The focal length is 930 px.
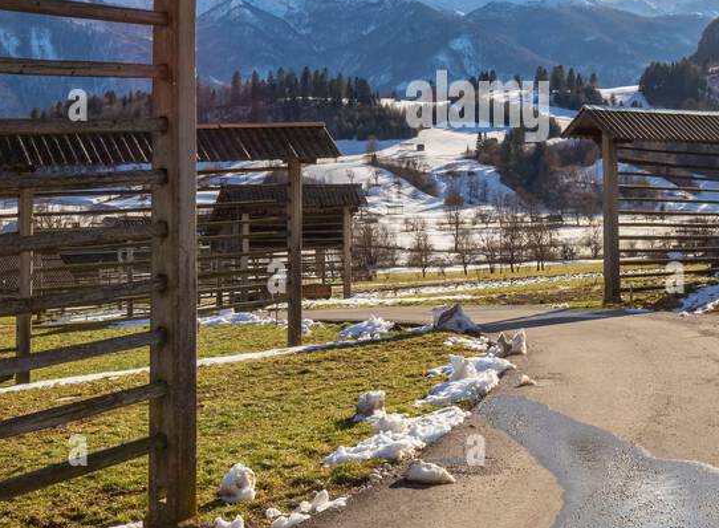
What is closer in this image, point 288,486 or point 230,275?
point 288,486

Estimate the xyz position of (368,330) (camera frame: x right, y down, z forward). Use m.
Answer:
(0.24, 1.33, 19.37)

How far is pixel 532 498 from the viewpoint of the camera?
7441 millimetres

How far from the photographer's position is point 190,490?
7.18 metres

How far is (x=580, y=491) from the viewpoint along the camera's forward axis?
754cm

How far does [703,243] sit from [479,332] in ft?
34.6

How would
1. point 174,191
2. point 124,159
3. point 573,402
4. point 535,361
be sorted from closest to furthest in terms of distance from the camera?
point 174,191, point 573,402, point 535,361, point 124,159

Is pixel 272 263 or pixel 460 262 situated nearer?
pixel 272 263

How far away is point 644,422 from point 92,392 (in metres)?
7.84

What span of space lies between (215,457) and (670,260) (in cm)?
1951

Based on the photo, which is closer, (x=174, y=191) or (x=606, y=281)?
(x=174, y=191)

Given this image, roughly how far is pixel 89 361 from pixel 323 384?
26.4ft

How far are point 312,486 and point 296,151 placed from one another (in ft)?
40.8

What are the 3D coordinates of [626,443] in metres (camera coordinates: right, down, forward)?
(2.60, 1.73, 8.94)

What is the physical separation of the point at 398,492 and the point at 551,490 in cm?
124

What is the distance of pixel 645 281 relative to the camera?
2717 cm

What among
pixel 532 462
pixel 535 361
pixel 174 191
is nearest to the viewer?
pixel 174 191

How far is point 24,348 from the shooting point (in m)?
16.4

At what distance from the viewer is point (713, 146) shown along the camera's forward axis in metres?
25.8

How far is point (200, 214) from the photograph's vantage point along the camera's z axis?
48.0 metres

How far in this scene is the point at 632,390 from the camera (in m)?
11.3

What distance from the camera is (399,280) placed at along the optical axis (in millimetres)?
54294

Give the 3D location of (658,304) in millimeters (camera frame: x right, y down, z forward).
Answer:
(7317, 990, 22138)
